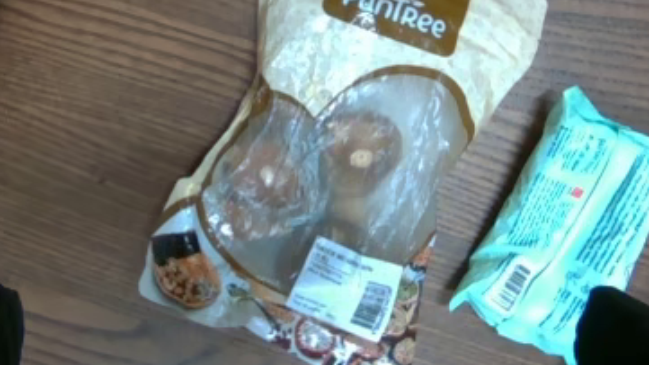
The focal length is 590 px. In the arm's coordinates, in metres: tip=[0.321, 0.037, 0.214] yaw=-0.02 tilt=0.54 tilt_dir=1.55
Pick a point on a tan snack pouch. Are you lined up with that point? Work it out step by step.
Tan snack pouch: pixel (293, 240)
Where the gripper would land: (291, 207)
Error right in the image ≈ 0.001 m
Error up in the image ≈ -0.015 m
Image right, in the arm's axes = (cos(yaw), sin(yaw)) = (cos(-0.02), sin(-0.02)) = (1.000, -0.020)
Image up, in the arm's axes = (-sin(yaw), cos(yaw)) = (0.020, 1.000)
Move = error right × image right + error up × image up = 0.001 × (1.000, -0.020) + (-0.015) × (0.020, 1.000) = (0.001, -0.015) m
Goal = tip + move = (0.321, 0.037) + (0.001, -0.015) = (0.322, 0.022) m
Distance to move = √(0.001² + (-0.015)²) = 0.015 m
Lined up (within 0.02 m)? 0.015 < 0.02, so yes
